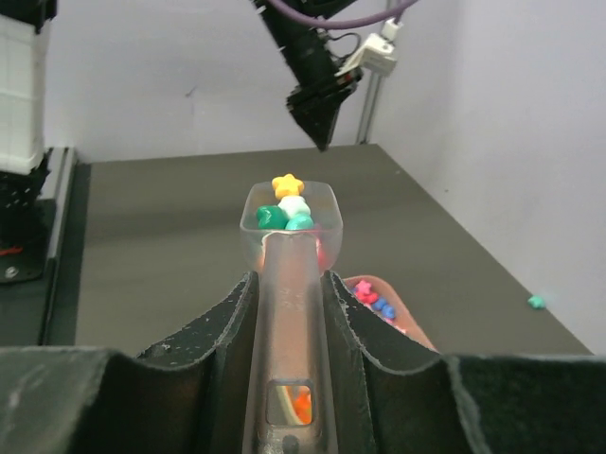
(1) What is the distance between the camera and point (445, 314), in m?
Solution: Point (445, 314) sits about 0.579 metres away.
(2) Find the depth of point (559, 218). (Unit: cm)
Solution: It's roughly 57.7 centimetres from the lens.
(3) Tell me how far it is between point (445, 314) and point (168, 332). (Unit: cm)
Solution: They're about 41.3 centimetres apart.
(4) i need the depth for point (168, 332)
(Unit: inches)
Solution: 19.4 inches or so.
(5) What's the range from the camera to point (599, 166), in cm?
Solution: Depth: 51.2 centimetres.
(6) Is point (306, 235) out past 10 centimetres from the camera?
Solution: yes
